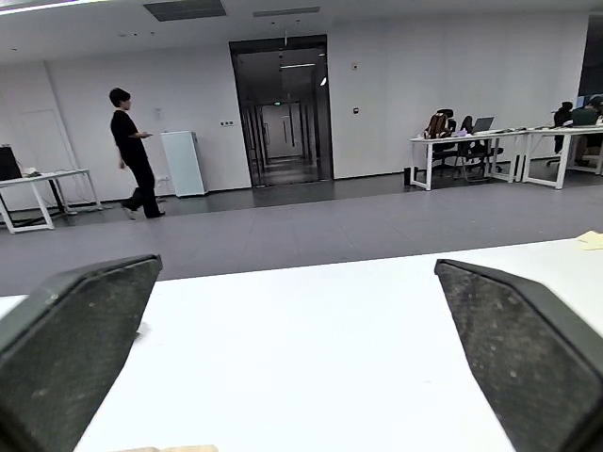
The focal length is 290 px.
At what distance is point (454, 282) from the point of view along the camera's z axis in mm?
87

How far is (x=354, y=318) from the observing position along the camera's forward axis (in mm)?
308

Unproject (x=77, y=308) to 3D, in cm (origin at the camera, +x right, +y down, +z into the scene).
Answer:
(-4.8, 1.4, 6.2)

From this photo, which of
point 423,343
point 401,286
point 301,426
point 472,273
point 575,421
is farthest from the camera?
point 401,286

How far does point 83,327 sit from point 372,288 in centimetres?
33.2

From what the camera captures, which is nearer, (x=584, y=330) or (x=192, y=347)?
(x=584, y=330)

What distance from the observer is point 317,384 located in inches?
9.10

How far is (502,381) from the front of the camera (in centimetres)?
6.8

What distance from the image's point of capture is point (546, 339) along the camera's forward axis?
0.055 meters

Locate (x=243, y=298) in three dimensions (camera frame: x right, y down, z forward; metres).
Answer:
(-0.073, 0.072, 0.370)

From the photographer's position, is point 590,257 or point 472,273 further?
point 590,257

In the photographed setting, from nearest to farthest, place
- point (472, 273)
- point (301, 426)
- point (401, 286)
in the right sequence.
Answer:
point (472, 273) → point (301, 426) → point (401, 286)

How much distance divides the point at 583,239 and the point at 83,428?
2.084 ft

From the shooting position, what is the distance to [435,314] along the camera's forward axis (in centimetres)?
30.2

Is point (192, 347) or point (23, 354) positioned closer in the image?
point (23, 354)

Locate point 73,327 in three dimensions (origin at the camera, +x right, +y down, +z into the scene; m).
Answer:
(-0.048, 0.018, 0.061)

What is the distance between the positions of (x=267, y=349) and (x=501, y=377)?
0.233m

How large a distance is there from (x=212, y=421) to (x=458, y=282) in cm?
20.4

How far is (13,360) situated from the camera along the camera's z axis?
47 mm

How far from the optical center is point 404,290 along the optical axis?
353 mm

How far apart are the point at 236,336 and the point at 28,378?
0.258 metres

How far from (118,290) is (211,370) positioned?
0.688 ft

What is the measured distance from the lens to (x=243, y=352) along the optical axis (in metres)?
0.274
